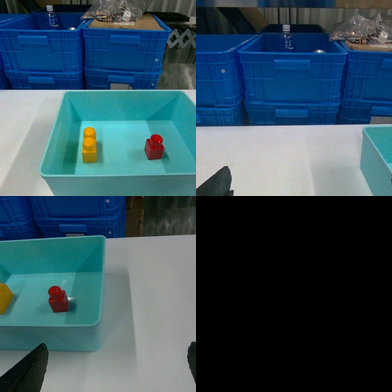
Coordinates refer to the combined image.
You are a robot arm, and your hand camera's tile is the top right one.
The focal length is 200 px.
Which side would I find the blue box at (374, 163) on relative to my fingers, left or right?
right
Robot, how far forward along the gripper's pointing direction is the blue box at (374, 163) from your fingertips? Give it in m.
0.202 meters
